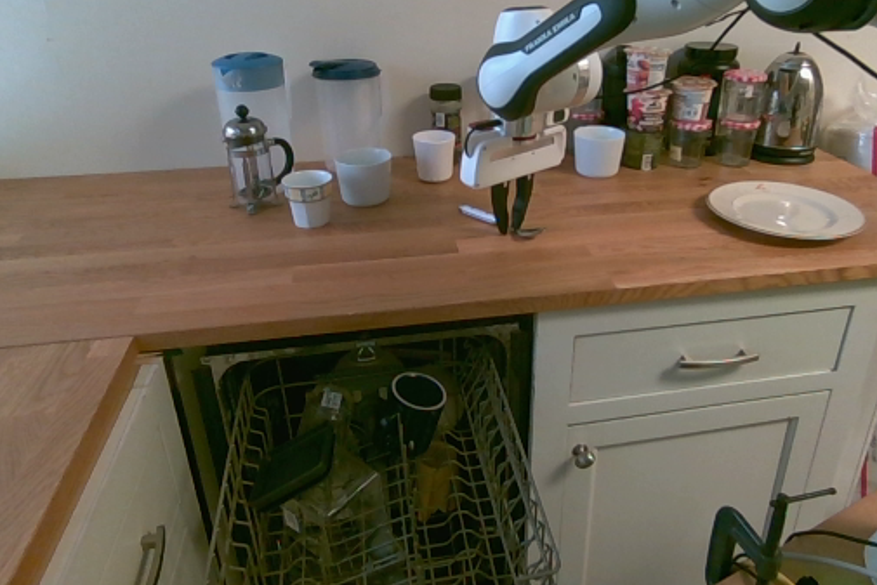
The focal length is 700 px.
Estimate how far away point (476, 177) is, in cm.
102.2
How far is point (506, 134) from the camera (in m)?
1.03
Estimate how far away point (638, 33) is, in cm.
76.8
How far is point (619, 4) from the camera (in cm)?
74.7
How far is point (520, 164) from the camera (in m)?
1.07
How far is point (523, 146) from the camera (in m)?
1.07
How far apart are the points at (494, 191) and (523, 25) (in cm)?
25.9
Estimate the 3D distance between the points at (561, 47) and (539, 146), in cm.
29.7
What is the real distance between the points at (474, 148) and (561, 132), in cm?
17.3
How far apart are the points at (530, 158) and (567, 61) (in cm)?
28.9
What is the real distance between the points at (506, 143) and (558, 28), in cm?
26.0
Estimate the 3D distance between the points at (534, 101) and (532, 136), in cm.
17.0
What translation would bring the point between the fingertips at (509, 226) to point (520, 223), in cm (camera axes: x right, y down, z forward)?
1.7, -0.6, 0.2
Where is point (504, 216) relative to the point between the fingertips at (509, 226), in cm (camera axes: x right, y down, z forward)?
-1.0, -1.6, -3.5
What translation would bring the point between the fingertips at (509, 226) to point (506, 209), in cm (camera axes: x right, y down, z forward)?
-0.8, -2.7, -3.8
